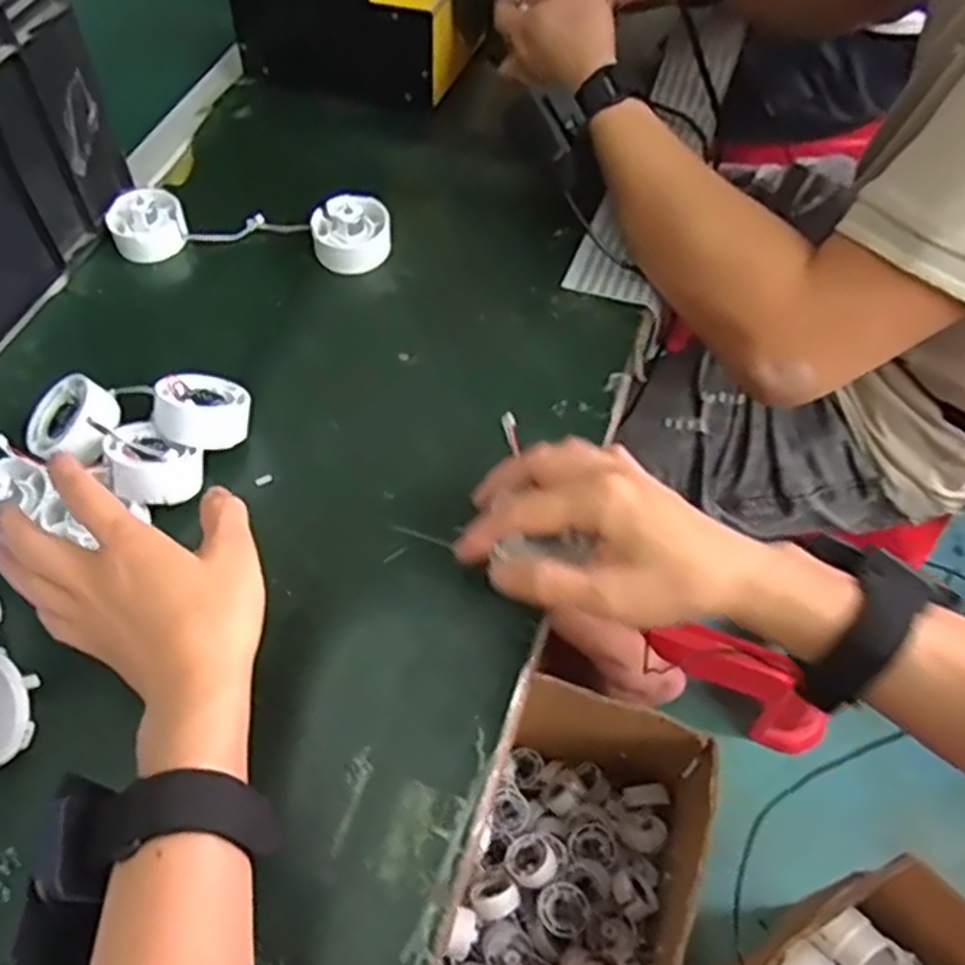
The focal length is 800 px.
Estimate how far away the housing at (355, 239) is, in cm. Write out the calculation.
Opposite edges: (310, 234), (391, 234)
True size ≈ 5.8 cm
Size in the image = 391 − 310 = 81 px
Distance from the camera = focal length × true size / size in the image = 800 × 5.8 / 81 = 57.3 cm
